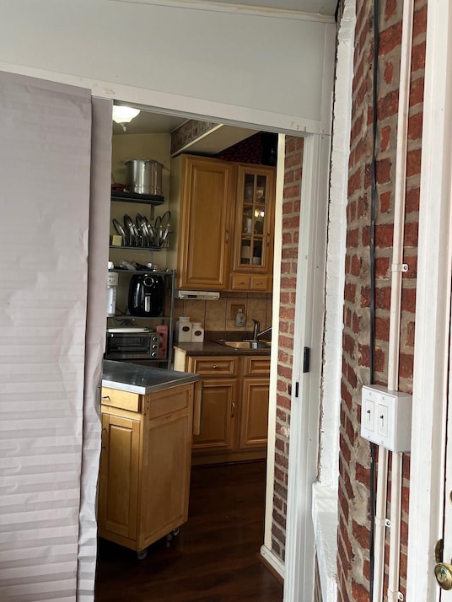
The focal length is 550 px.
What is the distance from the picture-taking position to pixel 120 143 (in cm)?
490

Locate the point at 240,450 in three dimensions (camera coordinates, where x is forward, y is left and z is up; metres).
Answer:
(4.72, -0.13, -1.27)

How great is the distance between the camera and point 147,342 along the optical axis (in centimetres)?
458

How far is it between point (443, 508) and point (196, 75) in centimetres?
177

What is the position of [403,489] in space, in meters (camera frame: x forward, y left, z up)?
(1.25, -0.40, -0.43)

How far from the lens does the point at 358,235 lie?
5.11ft

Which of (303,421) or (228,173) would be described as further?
(228,173)

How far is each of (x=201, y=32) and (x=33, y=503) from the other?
1.88m

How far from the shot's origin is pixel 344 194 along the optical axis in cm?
234

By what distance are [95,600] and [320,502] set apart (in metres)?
1.18

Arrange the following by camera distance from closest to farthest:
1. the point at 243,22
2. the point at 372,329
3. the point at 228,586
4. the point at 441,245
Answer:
1. the point at 441,245
2. the point at 372,329
3. the point at 243,22
4. the point at 228,586

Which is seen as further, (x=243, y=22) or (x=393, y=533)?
(x=243, y=22)

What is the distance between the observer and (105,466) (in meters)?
2.96

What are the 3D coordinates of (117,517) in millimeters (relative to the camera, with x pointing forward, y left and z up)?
(2939, 572, -1141)

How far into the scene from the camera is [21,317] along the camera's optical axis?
6.24 ft

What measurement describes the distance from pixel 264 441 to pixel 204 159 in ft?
8.15

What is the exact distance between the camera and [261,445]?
4780mm

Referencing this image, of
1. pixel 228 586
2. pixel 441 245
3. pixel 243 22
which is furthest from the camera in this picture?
pixel 228 586

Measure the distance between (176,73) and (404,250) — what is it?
131cm

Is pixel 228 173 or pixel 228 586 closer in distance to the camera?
pixel 228 586

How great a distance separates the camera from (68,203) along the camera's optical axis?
6.40 ft

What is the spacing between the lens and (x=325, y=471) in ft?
8.10

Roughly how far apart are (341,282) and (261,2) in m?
1.21
